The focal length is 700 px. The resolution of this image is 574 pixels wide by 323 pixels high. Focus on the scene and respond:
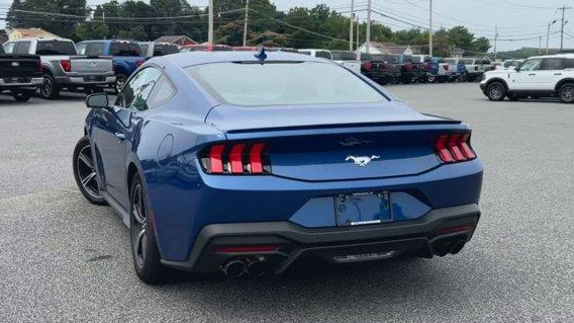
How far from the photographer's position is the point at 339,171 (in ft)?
12.2

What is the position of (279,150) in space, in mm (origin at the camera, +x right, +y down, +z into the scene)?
(-40, -59, 3684)

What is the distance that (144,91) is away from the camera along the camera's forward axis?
17.3 ft

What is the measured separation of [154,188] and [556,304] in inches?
98.2

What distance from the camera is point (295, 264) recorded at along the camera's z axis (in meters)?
3.78

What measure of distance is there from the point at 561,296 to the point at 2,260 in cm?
381

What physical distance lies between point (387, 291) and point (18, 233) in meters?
3.18

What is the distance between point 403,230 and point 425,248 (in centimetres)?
25

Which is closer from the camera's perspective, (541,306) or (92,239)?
(541,306)

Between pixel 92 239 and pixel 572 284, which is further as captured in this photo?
pixel 92 239

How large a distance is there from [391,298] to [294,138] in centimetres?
128

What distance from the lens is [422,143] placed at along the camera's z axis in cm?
400

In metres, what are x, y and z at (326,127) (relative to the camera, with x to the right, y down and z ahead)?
(0.21, -0.18, 3.74)

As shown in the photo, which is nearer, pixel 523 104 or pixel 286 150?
pixel 286 150

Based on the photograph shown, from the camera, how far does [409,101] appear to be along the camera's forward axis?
24510 mm

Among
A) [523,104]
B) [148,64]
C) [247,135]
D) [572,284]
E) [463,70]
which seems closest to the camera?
[247,135]

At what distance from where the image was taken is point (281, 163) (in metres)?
3.67

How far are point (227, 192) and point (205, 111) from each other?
29.2 inches

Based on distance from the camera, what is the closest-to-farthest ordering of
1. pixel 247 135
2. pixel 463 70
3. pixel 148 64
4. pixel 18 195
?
pixel 247 135 → pixel 148 64 → pixel 18 195 → pixel 463 70

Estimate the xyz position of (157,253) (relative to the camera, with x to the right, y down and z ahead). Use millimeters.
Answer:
(-787, 557, 4205)

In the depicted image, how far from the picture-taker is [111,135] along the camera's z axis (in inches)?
216

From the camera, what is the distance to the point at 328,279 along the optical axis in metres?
4.57

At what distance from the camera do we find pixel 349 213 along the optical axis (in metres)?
3.71
